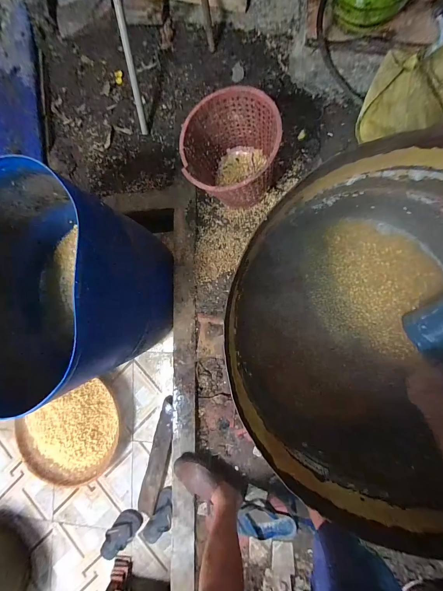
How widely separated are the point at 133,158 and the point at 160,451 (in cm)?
122.0

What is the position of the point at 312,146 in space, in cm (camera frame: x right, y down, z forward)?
(32.8, -53.8, 98.8)

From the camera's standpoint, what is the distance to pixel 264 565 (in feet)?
3.31

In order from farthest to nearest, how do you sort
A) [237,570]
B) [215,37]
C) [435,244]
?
[215,37], [237,570], [435,244]

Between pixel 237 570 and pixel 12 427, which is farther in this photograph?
pixel 12 427

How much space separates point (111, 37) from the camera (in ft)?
3.46

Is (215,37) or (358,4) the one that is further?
(215,37)

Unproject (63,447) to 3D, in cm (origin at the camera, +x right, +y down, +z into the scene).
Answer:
(-67.6, 64.9, 116.6)

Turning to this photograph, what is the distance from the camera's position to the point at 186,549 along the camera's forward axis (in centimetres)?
101.1

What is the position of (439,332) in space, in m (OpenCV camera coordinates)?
(0.496, 0.084, 0.622)

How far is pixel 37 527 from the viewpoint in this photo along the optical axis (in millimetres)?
1290

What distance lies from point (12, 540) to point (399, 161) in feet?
6.94

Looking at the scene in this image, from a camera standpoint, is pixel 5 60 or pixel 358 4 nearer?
pixel 358 4

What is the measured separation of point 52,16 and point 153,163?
2.253 feet

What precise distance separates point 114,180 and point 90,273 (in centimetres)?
50.6

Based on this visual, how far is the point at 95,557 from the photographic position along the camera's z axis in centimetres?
124.5

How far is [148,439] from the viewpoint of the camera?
1.24 metres

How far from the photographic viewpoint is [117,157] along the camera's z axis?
1.10 m

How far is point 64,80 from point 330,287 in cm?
131.3

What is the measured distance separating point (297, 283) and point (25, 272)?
1.03m

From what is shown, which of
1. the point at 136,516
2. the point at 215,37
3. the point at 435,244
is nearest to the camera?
the point at 435,244

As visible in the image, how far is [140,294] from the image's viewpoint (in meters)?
0.94

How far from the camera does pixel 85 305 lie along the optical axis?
77.1 centimetres
